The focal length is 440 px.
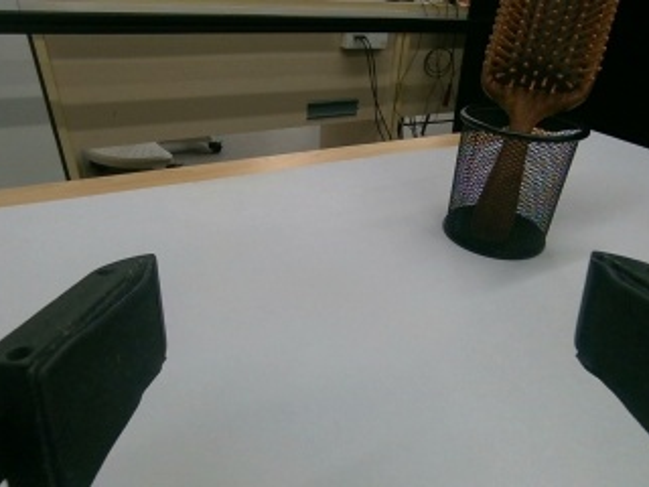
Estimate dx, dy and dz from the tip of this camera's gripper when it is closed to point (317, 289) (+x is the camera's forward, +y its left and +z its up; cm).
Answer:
(17.5, 1.5, -2.3)

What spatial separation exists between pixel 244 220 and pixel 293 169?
12.5 centimetres

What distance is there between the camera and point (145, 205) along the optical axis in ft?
1.231

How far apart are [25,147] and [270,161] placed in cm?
100.6

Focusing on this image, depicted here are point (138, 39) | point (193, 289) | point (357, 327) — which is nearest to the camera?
point (357, 327)

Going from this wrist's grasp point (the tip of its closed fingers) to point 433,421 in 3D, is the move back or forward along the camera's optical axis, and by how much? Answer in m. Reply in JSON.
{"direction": "forward", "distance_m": 0.093}

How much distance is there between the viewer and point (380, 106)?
1688mm

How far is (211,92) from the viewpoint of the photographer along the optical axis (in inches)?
54.94

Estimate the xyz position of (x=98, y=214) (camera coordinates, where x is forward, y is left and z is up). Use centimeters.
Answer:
(35.8, 18.6, 2.4)

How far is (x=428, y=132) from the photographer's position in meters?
1.860

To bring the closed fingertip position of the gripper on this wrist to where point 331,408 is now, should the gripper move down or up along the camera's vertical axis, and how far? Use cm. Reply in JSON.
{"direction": "down", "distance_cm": 7.2}

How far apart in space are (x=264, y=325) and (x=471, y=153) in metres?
0.192

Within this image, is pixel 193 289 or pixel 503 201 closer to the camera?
pixel 193 289

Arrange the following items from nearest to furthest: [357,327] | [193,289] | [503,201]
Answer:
[357,327]
[193,289]
[503,201]

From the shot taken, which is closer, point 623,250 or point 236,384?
point 236,384

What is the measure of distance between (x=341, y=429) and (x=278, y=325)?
7.6 centimetres

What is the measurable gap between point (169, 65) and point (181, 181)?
998mm

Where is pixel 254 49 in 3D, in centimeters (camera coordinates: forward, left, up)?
(138.7, 22.3, 61.5)

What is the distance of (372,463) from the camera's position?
18.5 cm

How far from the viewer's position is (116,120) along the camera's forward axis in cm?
130.5

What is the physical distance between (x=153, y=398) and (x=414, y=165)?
0.379 m

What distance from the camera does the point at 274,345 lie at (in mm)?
242

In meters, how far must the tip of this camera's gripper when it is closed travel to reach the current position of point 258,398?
0.127

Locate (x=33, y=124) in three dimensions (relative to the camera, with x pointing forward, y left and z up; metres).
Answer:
(1.168, 0.786, 0.320)

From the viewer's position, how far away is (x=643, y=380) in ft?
0.247

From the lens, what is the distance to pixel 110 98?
1.264m

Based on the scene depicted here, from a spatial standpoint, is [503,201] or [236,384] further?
[503,201]
